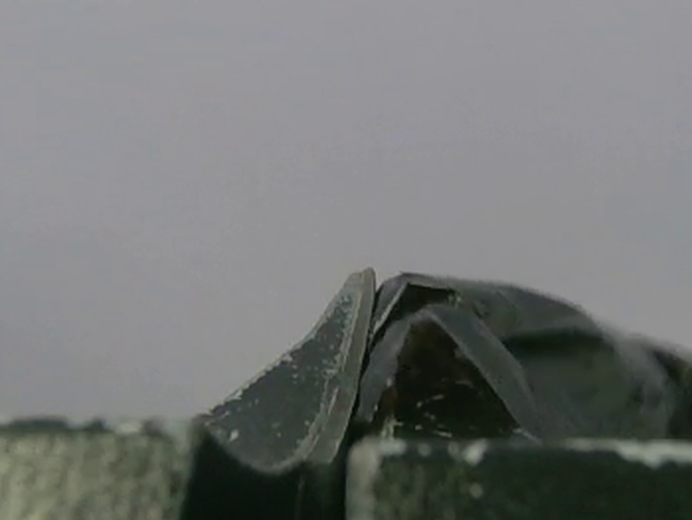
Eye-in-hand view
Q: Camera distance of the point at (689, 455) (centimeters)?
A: about 3.3cm
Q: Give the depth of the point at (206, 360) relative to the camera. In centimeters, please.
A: about 66.3cm
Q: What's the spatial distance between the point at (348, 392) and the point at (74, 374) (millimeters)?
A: about 607mm
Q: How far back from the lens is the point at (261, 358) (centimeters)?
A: about 67.2cm
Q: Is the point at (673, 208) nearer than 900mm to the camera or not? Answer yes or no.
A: yes
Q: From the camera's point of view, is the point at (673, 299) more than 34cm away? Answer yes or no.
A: yes
